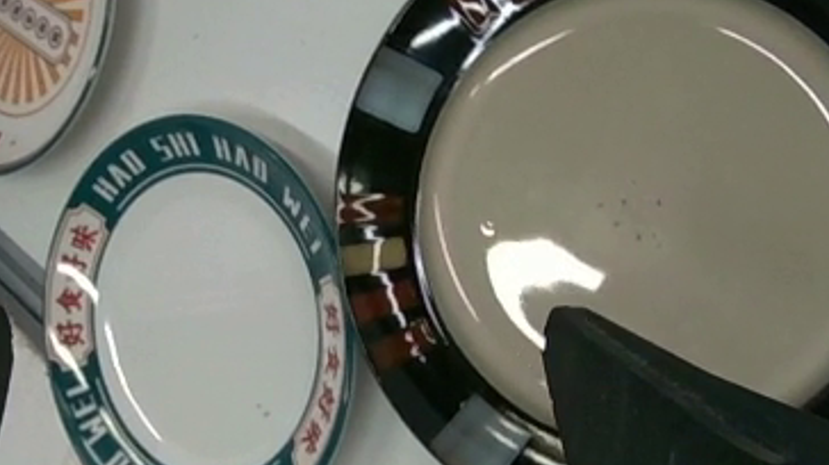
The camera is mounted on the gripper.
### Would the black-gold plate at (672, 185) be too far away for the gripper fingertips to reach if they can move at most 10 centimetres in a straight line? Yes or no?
yes

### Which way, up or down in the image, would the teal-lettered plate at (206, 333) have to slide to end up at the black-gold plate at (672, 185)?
up

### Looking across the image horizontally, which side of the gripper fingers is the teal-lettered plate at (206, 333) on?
left

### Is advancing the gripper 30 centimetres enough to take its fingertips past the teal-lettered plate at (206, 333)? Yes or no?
yes

